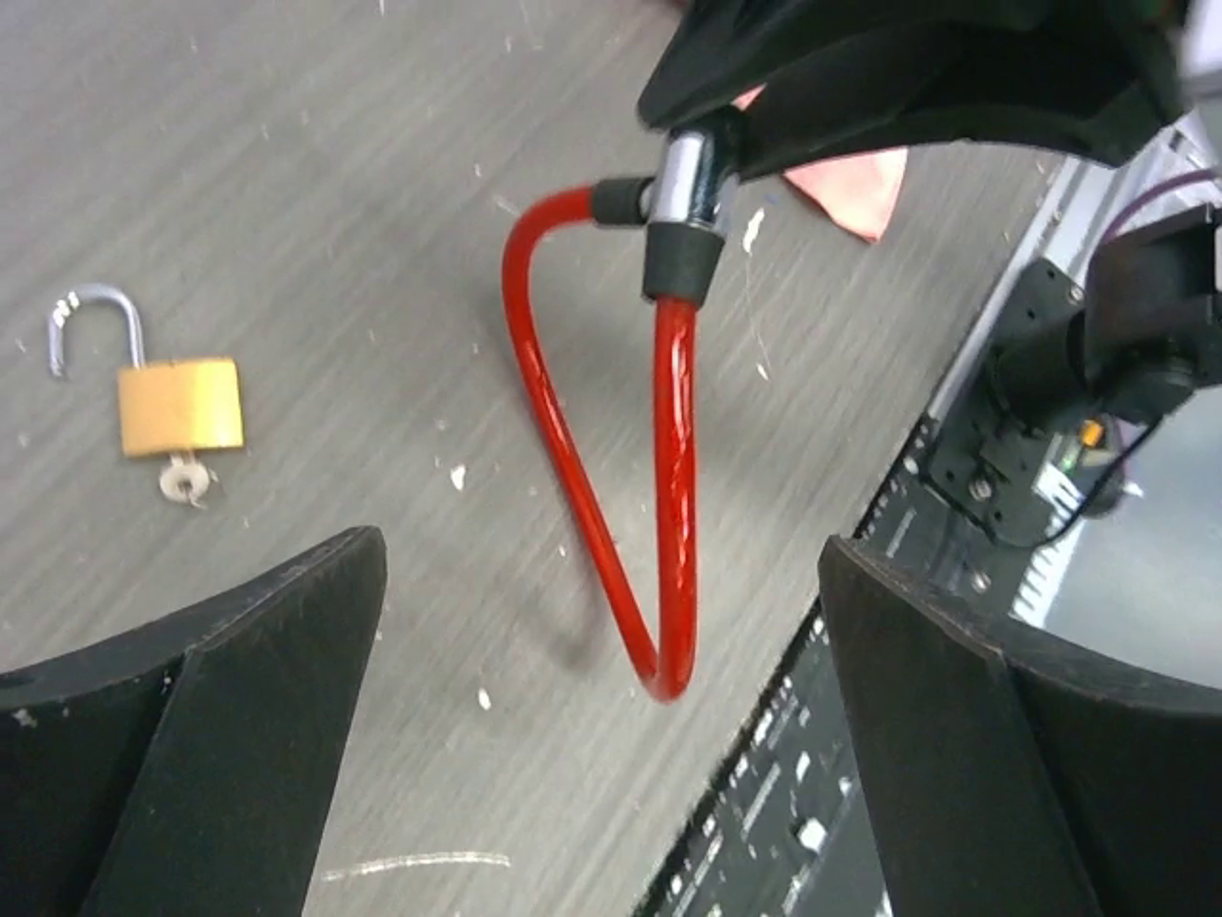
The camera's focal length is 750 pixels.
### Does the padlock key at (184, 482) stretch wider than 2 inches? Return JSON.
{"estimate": false}

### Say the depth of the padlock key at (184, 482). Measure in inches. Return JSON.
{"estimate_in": 12.9}

